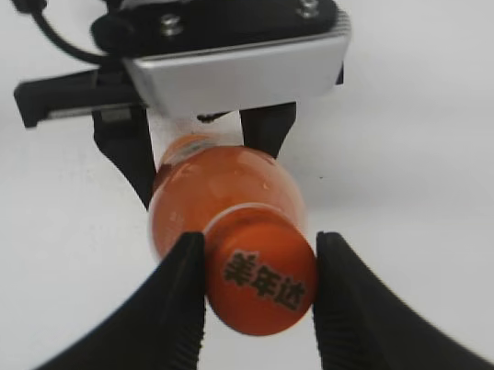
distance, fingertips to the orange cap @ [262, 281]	13 mm.
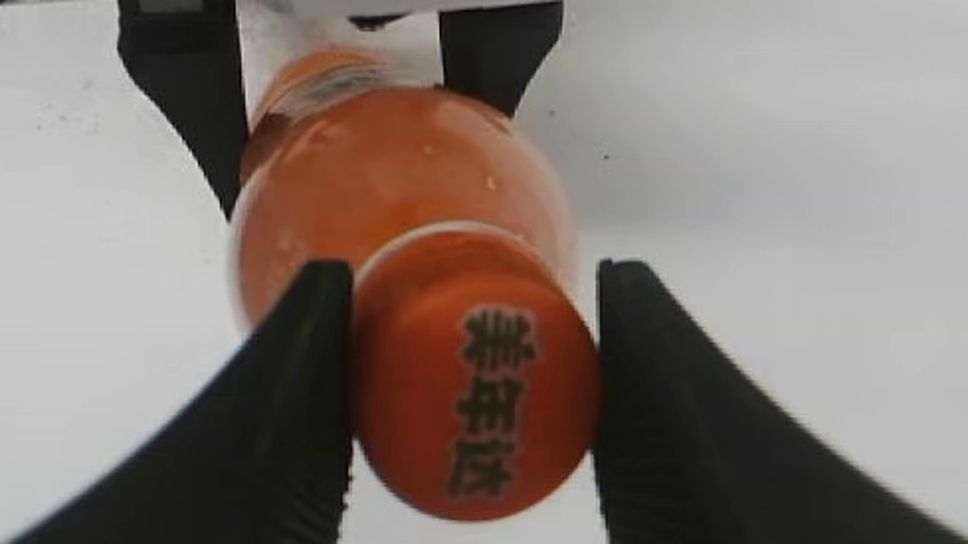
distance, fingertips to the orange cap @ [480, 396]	18 mm.
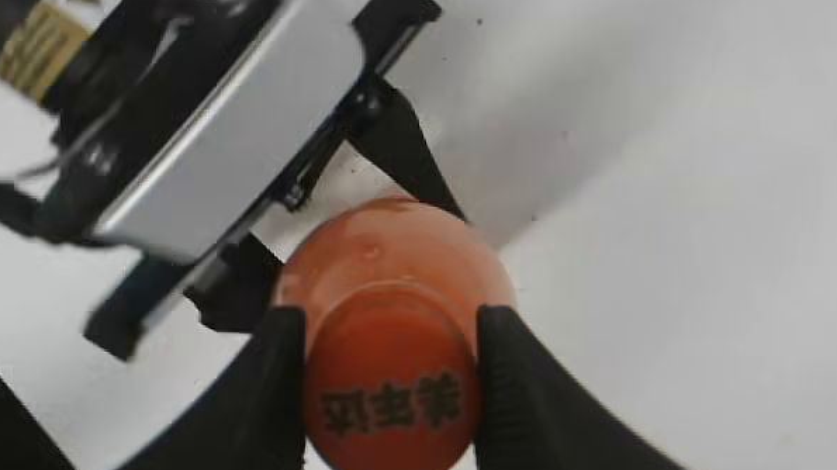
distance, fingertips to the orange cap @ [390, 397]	18 mm.
